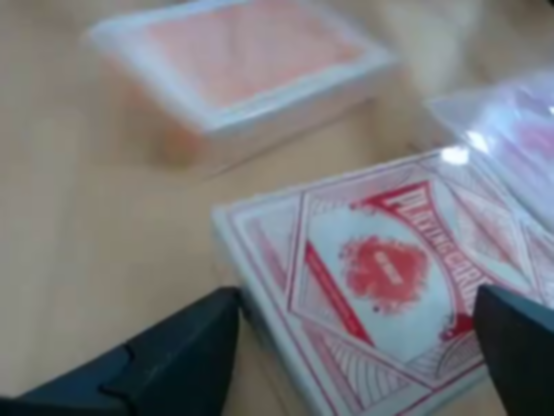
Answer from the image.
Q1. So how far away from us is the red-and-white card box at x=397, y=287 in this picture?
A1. 104 mm

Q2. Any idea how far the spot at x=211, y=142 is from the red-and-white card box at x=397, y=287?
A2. 67 mm

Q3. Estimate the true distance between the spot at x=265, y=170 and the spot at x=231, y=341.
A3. 54 mm

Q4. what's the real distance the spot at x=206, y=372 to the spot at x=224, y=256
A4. 31 mm

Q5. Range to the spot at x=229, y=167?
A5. 130 mm

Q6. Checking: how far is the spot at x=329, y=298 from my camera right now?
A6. 100 mm

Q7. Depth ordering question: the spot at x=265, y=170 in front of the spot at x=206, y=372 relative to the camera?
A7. No

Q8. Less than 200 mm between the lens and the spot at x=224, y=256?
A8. Yes

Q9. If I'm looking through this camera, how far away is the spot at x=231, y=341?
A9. 96 mm

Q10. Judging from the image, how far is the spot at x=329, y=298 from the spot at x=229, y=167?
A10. 51 mm

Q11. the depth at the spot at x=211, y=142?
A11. 134 mm

